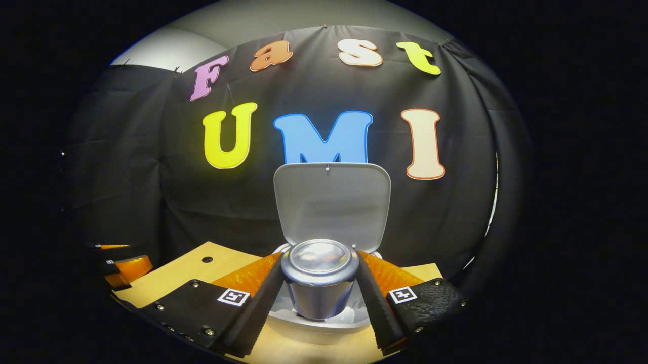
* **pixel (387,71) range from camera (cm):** 45.2
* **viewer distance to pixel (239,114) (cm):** 51.7
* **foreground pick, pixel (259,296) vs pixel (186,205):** pixel (259,296)
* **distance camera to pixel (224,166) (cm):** 55.2
